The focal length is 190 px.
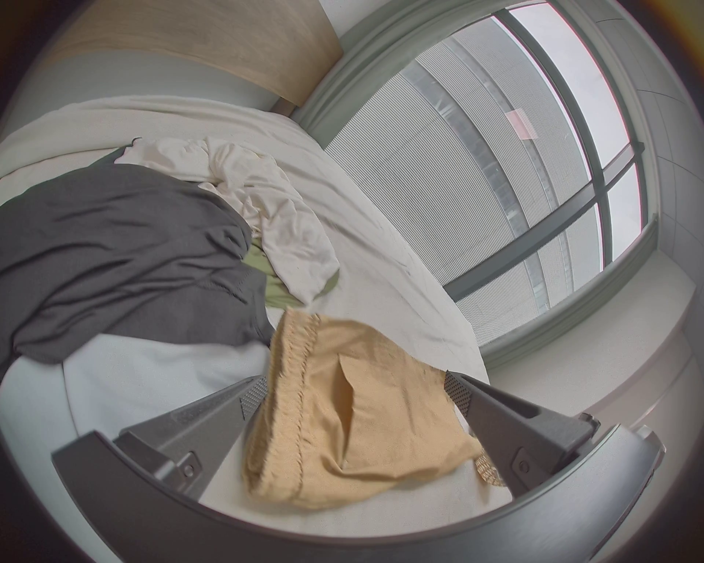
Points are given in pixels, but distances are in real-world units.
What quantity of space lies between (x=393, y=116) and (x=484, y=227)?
2.964 feet

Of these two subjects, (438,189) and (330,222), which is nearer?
(330,222)

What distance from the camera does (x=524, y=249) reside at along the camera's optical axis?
40.20 inches

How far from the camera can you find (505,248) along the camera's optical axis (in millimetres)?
1141

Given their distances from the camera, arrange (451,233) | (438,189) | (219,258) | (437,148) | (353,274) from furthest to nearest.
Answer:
(451,233) > (438,189) > (437,148) > (353,274) > (219,258)

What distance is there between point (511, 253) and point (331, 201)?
1.319 metres

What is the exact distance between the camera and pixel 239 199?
0.206 m

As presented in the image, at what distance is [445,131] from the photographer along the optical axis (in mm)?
840

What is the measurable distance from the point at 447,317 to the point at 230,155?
0.947 meters

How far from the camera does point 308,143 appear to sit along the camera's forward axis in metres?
0.741

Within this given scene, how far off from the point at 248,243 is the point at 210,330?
10.9cm

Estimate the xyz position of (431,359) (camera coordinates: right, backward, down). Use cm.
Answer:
(21.0, -45.2, 20.3)

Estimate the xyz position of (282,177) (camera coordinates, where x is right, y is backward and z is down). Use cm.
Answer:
(-11.2, -27.8, -17.2)

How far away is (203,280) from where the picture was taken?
13.8 centimetres

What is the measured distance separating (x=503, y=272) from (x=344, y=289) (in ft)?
4.353

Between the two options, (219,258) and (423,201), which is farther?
(423,201)

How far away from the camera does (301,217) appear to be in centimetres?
28.6

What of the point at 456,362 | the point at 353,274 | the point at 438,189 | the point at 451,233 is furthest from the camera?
the point at 451,233

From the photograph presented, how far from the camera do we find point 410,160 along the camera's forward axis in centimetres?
97.3

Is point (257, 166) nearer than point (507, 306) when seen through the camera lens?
Yes

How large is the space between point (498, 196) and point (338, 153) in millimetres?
1054

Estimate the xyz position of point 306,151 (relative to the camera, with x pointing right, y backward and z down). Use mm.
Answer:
(-175, -641, -508)

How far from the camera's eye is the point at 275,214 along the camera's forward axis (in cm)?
24.3
